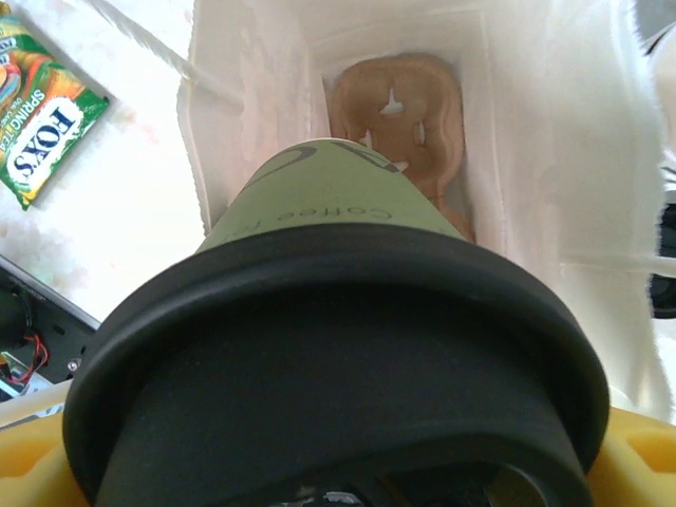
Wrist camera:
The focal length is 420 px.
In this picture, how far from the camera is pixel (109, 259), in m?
~0.416 m
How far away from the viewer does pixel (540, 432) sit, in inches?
~2.1 in
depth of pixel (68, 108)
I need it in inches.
~15.2 in
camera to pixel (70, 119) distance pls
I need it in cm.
~38.8 cm
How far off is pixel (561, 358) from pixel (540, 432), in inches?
~0.6 in
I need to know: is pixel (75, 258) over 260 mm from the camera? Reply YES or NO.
YES
